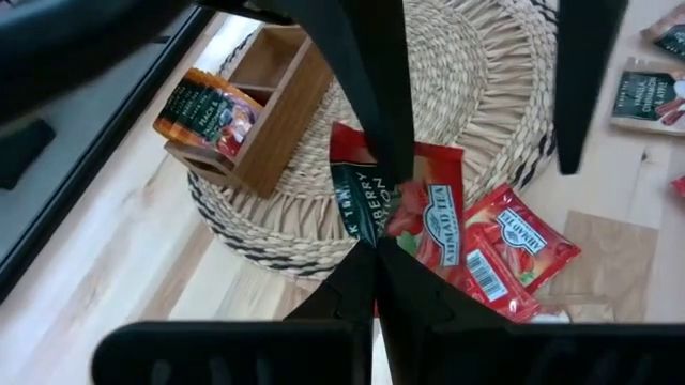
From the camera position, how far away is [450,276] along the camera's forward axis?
12.7 cm

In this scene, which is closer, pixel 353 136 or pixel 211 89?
pixel 353 136

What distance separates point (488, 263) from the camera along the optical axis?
0.705 feet

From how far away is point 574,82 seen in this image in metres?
0.08

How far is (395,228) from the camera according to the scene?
4.43 inches

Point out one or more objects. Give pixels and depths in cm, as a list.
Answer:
- red sachet [401, 209]: 11.6 cm

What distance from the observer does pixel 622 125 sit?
0.767 feet

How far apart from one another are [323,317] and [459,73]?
0.29 metres

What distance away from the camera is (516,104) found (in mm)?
268

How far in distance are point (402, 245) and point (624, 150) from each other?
8.20 inches

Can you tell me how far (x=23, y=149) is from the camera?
2066mm

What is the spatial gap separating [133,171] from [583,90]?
1.461 feet

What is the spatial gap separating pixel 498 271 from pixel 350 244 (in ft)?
0.34

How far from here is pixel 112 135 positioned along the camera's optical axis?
0.43 meters

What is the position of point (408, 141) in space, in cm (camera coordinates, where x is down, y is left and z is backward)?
(-1.8, -2.2, -11.7)

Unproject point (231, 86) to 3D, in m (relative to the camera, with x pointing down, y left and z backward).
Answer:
(-0.097, 0.099, -0.305)

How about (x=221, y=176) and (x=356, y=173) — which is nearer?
(x=356, y=173)

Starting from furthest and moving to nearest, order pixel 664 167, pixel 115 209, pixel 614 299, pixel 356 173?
pixel 115 209
pixel 664 167
pixel 614 299
pixel 356 173
